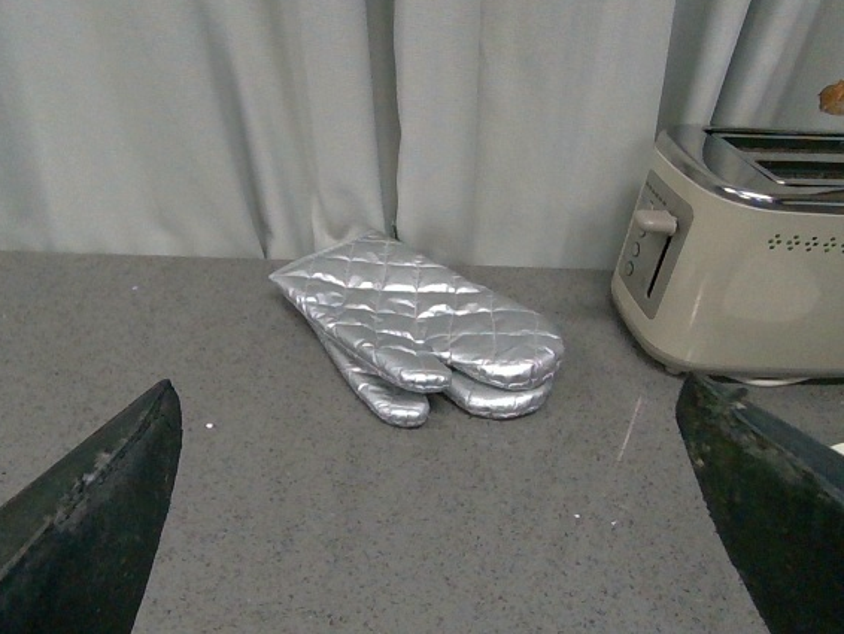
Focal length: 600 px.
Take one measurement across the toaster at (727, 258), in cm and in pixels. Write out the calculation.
Actual size ≈ 22.9 cm
Edges: (727, 130), (727, 375)
Size in the image = 375 − 130 = 245 px
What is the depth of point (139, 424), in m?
0.084
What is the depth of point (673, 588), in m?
0.366
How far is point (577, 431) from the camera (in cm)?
48.0
